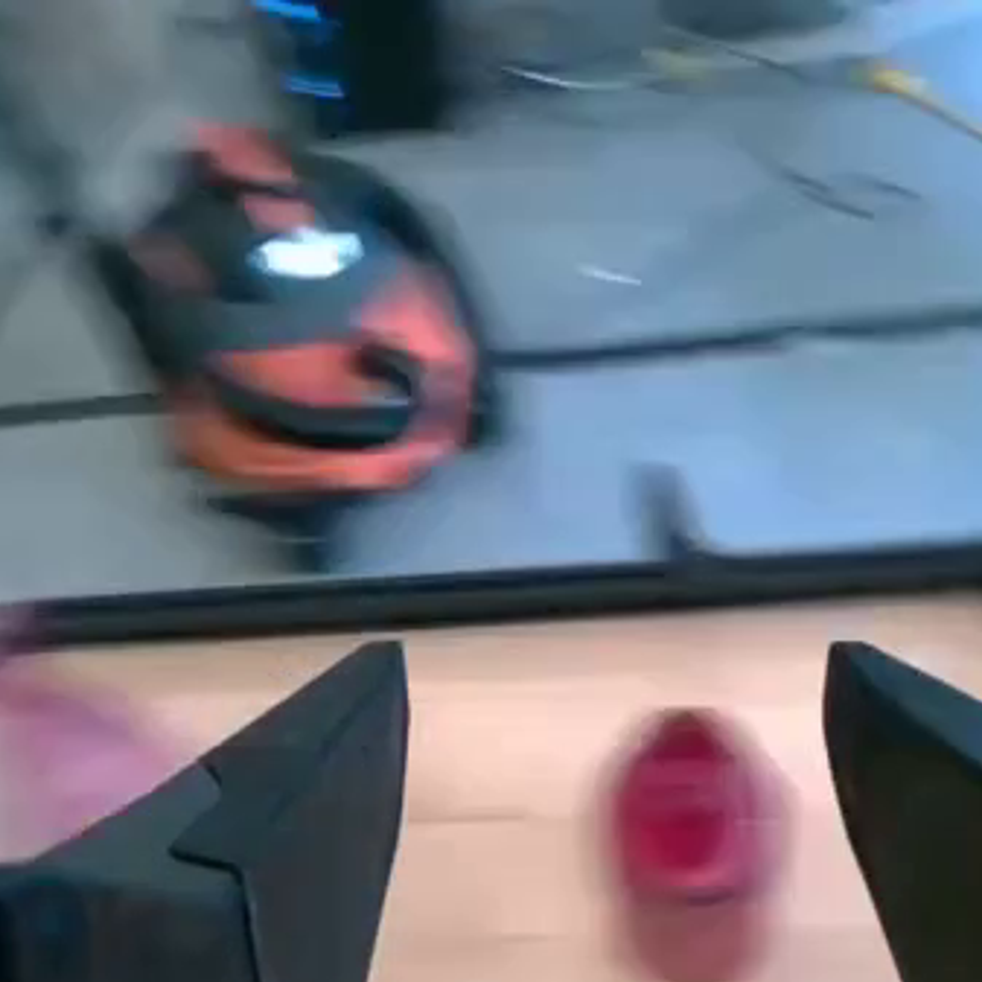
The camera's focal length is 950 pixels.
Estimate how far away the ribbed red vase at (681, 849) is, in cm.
30.3
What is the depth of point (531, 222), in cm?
228.5
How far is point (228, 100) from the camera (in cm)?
275.3
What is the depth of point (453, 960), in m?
0.366
